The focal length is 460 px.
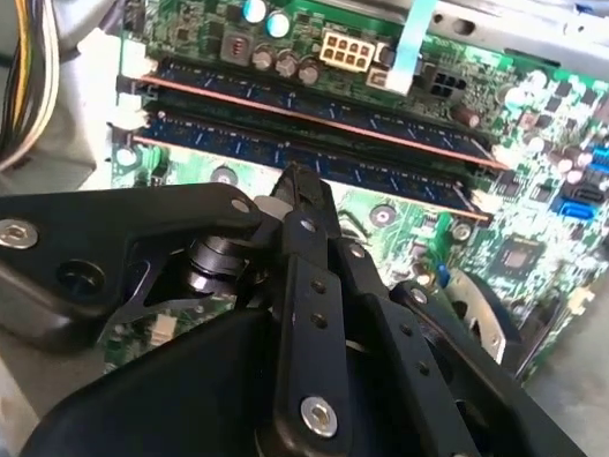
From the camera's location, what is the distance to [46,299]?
0.202 feet

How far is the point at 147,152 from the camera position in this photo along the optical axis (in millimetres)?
195

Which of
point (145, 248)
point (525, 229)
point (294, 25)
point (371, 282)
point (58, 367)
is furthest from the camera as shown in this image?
point (525, 229)

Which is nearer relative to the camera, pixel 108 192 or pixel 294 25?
pixel 108 192

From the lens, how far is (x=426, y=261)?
0.226 m

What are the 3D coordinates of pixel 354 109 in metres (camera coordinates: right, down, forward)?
(0.019, -0.047, 0.177)

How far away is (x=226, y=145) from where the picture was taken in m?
0.169

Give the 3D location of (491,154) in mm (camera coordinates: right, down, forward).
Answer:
(73, -29, 178)

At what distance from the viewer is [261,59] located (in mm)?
165

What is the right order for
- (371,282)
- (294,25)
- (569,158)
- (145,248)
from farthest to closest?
(569,158) > (294,25) > (371,282) > (145,248)

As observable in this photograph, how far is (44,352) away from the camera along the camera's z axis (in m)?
0.065

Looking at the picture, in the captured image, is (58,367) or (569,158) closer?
(58,367)

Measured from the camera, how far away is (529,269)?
0.230 metres

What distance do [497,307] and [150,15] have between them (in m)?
0.175

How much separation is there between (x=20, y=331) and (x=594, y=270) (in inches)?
9.88

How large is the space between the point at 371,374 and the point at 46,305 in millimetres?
56

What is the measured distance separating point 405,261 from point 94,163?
0.509ft

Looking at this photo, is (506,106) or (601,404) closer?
(506,106)

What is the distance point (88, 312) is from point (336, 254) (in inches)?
2.64

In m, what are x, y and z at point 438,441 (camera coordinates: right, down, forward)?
(0.019, 0.031, 0.068)

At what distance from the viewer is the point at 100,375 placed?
66mm

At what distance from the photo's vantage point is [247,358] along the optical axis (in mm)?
76
